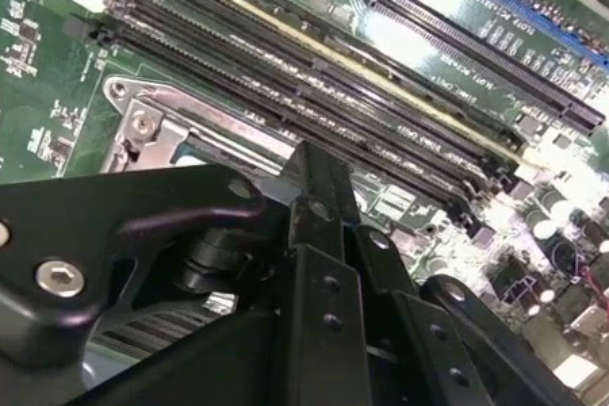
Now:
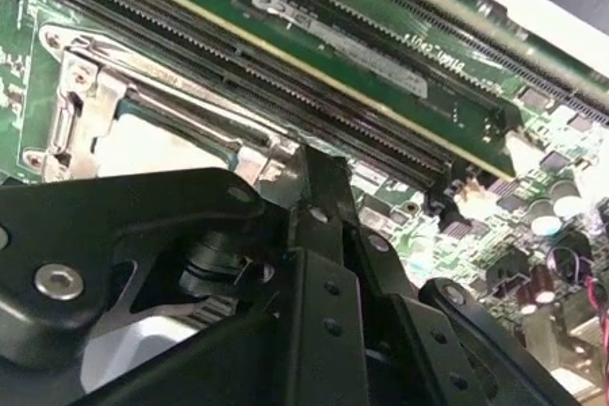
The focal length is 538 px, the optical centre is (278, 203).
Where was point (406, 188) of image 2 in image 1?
[428, 210]
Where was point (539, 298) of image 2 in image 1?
[542, 297]
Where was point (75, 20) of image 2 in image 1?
[141, 72]
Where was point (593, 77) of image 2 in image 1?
out of view
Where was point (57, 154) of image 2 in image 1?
hidden
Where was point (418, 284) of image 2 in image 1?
hidden
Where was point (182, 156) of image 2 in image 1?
hidden
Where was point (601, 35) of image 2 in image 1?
out of view
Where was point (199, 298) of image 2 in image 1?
on the gripper
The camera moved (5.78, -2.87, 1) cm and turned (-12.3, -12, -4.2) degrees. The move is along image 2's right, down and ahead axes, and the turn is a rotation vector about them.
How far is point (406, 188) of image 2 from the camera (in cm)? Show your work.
In image 1: (428, 210)
Lens distortion: small
Without the rotation = (428, 210) rotated by (12.3, 12, 4.2) degrees = (567, 105)
Shift in x = 567 - 406 = 161 px
Pixels from centre = 567 - 278 = 289 px
Depth = (focal length * move right - pixels from centre * move ahead) / shift = (538 * 5.78 - 289 * 1) / 161 = (3109.64 - 289) / 161 = 2820.64 / 161 = 17.5 cm
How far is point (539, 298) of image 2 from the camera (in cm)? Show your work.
In image 1: (542, 297)
Lens distortion: small
Without the rotation = (542, 297) rotated by (12.3, 12, 4.2) degrees = (689, 211)
Shift in x = 689 - 539 = 150 px
Pixels from centre = 689 - 278 = 411 px
Depth = (focal length * move right - pixels from centre * move ahead) / shift = (538 * 5.78 - 411 * 1) / 150 = (3109.64 - 411) / 150 = 2698.64 / 150 = 18.0 cm
